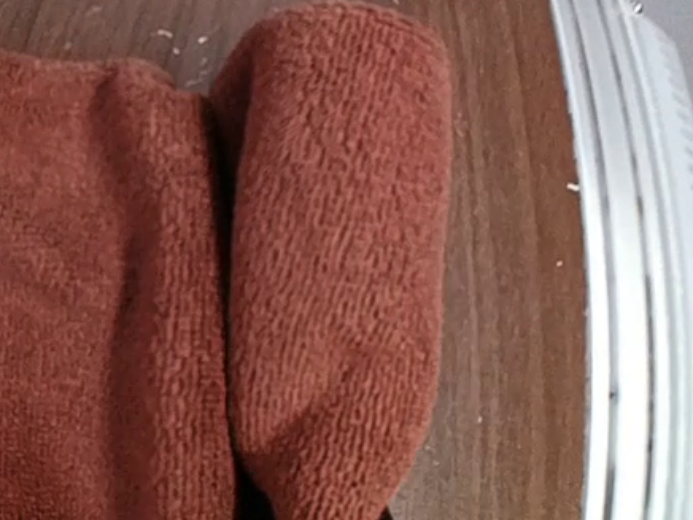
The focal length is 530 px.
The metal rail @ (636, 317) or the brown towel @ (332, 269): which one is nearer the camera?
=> the brown towel
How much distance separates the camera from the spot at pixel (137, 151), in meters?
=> 0.091 meters
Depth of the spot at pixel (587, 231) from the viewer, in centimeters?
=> 18.1 centimeters
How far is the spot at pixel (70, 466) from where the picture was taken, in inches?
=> 3.2 inches
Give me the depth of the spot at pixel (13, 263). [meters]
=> 0.085 meters
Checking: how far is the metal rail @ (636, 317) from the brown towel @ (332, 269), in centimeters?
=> 16.1 centimeters
